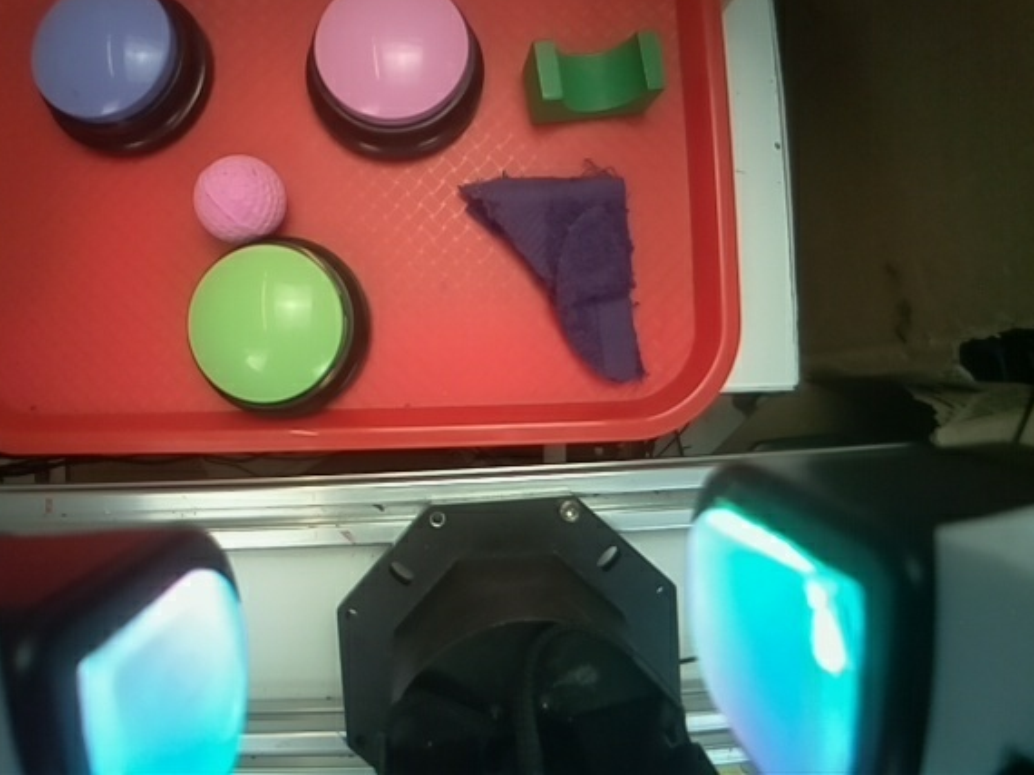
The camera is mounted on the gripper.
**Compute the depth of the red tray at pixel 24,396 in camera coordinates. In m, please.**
0.289 m

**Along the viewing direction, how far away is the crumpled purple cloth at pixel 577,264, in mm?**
275 mm

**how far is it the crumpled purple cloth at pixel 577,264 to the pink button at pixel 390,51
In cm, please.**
12.6 cm

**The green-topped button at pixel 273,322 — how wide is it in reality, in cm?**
7.7 cm

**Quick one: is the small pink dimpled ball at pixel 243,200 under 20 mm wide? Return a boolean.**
false

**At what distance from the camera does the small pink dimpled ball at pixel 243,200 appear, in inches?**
10.1 in

